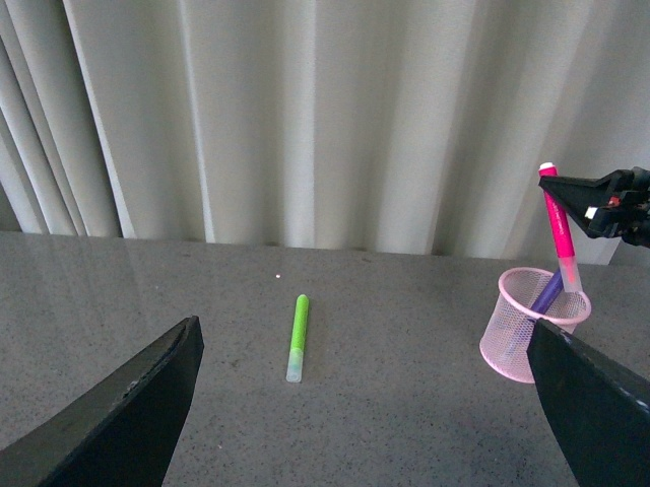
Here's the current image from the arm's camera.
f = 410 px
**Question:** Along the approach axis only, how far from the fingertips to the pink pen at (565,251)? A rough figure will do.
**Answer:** 0.24 m

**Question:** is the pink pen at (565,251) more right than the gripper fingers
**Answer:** Yes

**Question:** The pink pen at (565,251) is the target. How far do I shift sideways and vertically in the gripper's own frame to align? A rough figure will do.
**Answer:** Right: 0.21 m and down: 0.12 m

